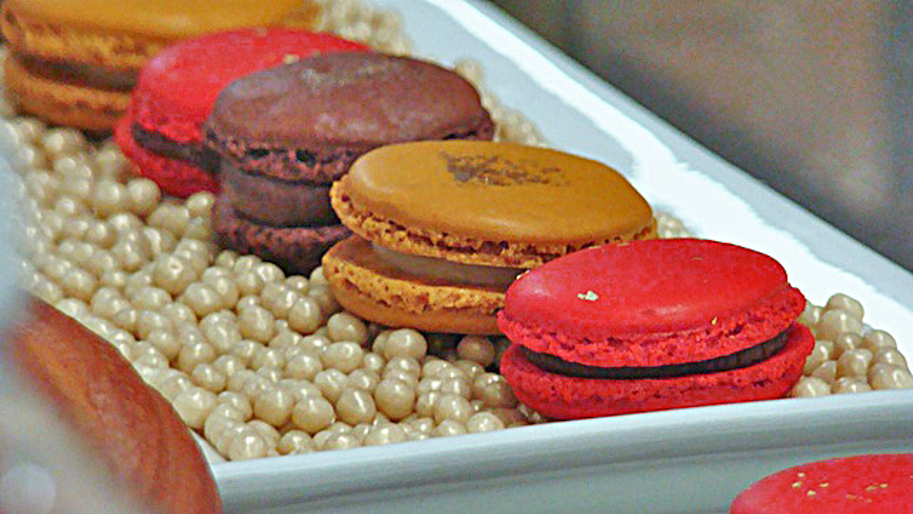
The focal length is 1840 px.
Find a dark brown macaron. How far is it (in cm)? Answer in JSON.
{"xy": [321, 142], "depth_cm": 30.3}
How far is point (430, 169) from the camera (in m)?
0.287
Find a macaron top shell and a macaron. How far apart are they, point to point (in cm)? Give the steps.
Macaron top shell: at (497, 193), depth ≈ 27.8 cm
Macaron: at (468, 227), depth ≈ 26.8 cm
Difference across the image ≈ 0.7 cm
Depth difference = 27.8 − 26.8 = 1.0 cm
Distance = √(difference across the image² + depth difference²) = √(0.7² + 1.0²) = 1.2 cm
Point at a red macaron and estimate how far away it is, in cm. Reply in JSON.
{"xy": [652, 330], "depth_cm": 23.8}
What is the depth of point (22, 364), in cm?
12.7
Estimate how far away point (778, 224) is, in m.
0.304
